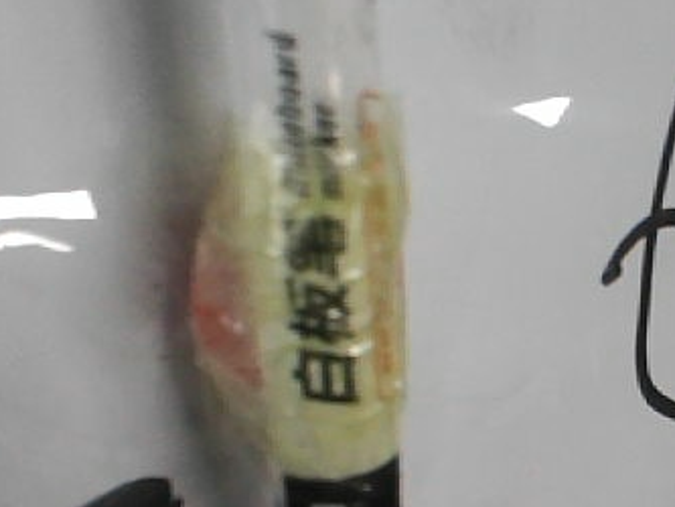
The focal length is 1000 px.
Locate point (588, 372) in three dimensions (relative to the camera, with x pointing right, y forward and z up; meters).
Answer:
(0.044, 0.171, -0.021)

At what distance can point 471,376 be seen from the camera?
0.506ft

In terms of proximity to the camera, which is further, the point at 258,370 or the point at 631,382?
the point at 631,382

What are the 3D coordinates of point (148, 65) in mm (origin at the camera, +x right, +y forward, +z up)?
(-21, 116, 21)

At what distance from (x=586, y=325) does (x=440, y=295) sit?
35 mm

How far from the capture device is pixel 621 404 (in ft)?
0.59

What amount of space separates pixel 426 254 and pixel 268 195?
4.2 cm

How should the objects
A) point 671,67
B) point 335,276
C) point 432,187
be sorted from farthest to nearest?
point 671,67 > point 432,187 > point 335,276

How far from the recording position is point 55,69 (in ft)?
0.36

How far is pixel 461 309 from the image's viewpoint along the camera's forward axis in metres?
0.15

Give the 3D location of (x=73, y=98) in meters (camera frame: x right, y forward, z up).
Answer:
(-0.028, 0.113, 0.017)

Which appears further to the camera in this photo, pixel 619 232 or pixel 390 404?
pixel 619 232

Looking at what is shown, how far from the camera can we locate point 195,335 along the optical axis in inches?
4.79

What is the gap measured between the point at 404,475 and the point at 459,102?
58mm

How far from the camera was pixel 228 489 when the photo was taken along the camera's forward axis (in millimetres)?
134

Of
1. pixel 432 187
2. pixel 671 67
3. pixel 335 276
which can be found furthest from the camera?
pixel 671 67

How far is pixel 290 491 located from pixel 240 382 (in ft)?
0.04

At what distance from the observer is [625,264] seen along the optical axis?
17.0cm

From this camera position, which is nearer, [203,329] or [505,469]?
[203,329]

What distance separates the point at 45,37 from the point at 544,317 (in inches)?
3.47

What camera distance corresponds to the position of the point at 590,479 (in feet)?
0.59

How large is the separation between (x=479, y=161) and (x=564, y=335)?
3.8 centimetres

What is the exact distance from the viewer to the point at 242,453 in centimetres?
13.4
